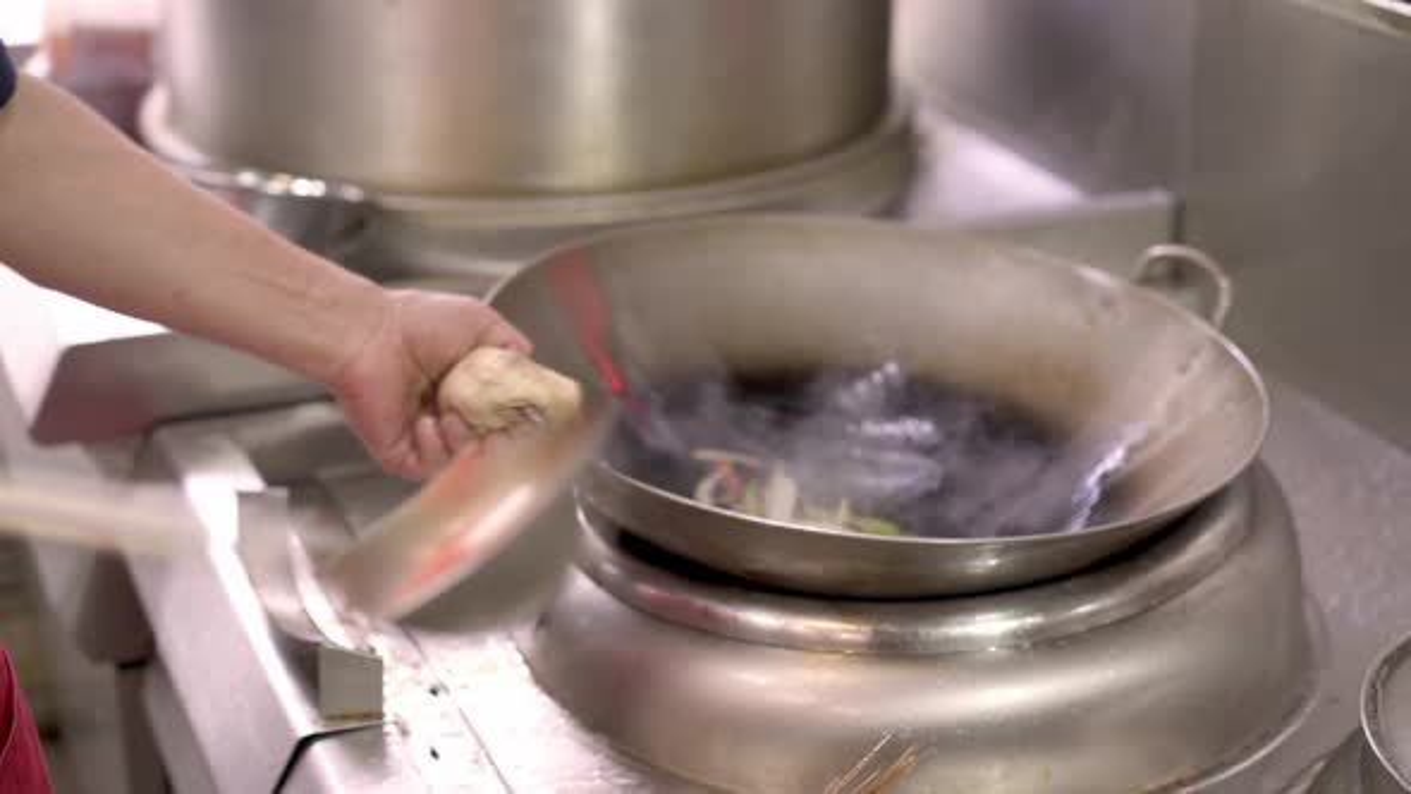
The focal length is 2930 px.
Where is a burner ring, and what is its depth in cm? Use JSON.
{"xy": [948, 613], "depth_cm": 148.3}
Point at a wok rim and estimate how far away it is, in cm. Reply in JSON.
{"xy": [953, 544], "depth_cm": 143.7}
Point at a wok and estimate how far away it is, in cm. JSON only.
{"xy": [936, 338], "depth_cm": 176.0}
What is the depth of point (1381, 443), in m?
1.780
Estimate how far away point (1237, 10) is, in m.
1.858
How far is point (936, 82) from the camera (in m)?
2.257
